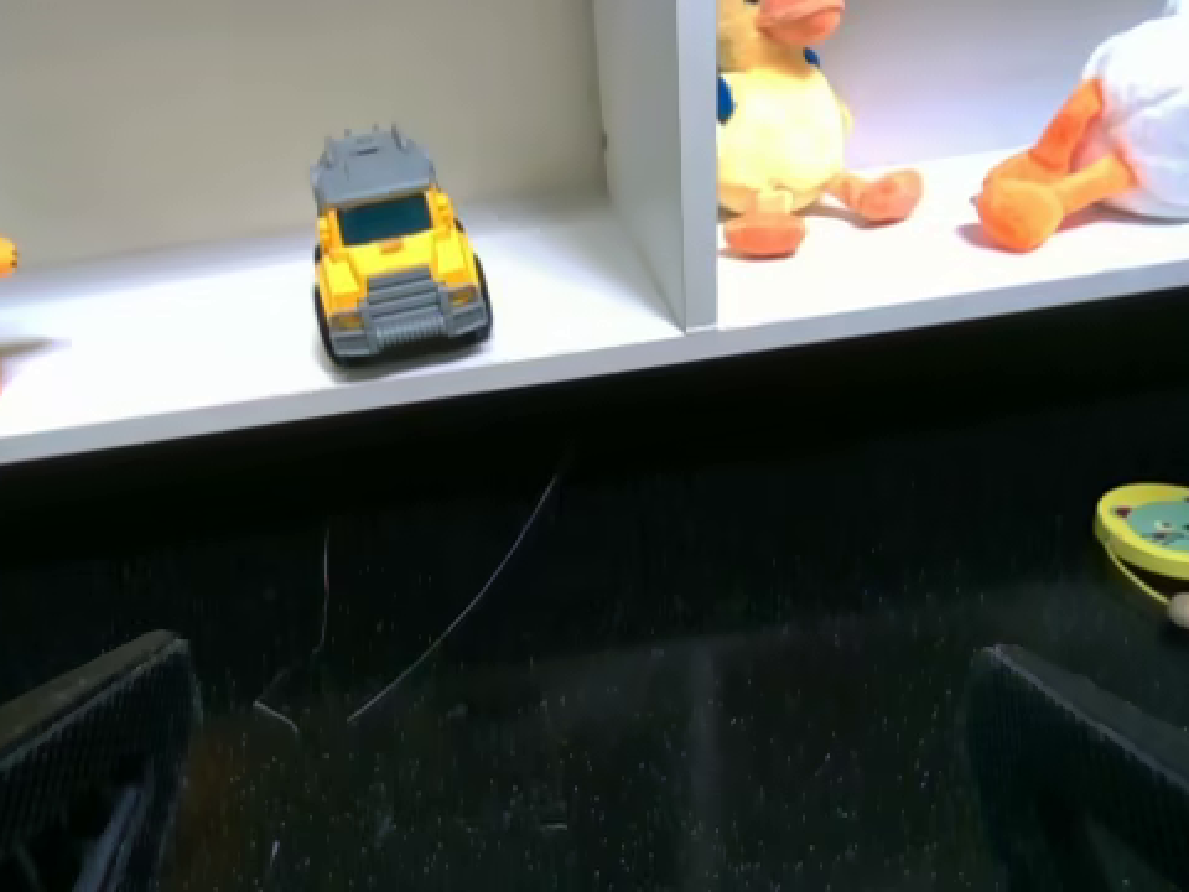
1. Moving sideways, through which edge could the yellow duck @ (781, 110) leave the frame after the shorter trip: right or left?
right
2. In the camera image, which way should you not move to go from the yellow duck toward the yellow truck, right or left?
right
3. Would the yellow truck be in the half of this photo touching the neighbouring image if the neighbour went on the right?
no
